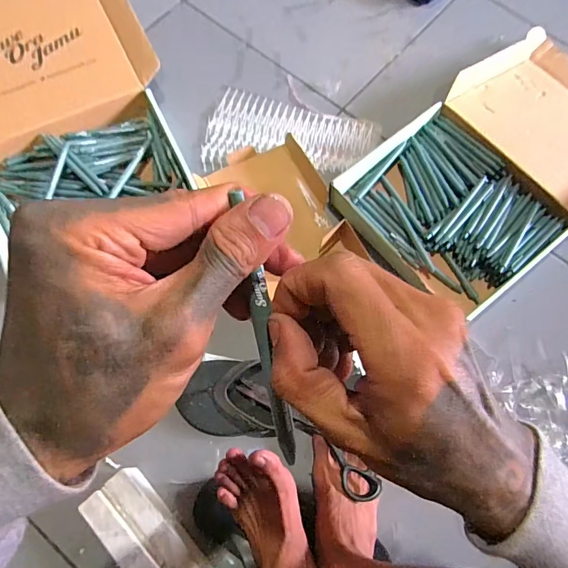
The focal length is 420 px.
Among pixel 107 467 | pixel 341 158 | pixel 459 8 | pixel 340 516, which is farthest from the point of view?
pixel 459 8

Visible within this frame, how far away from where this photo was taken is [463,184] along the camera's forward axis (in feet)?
2.230

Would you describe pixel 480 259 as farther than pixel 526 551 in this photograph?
Yes

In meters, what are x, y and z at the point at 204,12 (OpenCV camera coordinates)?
(-0.142, -0.499, 0.869)

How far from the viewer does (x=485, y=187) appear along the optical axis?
2.198ft

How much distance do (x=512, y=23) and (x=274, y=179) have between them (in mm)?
556

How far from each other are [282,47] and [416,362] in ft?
2.737

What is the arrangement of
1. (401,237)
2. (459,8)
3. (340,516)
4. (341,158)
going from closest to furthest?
(340,516) < (401,237) < (341,158) < (459,8)

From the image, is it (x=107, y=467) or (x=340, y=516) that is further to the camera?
(x=107, y=467)

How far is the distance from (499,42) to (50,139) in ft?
2.640

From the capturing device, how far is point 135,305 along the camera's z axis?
0.498ft

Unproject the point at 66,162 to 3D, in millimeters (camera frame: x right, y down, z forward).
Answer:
(-339, -186, 726)

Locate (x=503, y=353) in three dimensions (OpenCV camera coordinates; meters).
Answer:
(0.336, 0.106, 0.598)

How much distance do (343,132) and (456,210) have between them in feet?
0.804

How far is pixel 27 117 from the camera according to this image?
75.0cm

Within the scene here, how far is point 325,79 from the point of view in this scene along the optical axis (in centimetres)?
80.7

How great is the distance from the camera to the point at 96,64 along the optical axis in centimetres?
76.2

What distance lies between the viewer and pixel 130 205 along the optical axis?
156 millimetres

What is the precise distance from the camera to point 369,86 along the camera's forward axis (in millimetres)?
803

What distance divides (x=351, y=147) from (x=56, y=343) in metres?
0.688

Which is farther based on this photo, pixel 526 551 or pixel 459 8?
pixel 459 8

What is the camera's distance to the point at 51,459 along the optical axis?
0.150 metres

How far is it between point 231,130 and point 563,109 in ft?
1.895
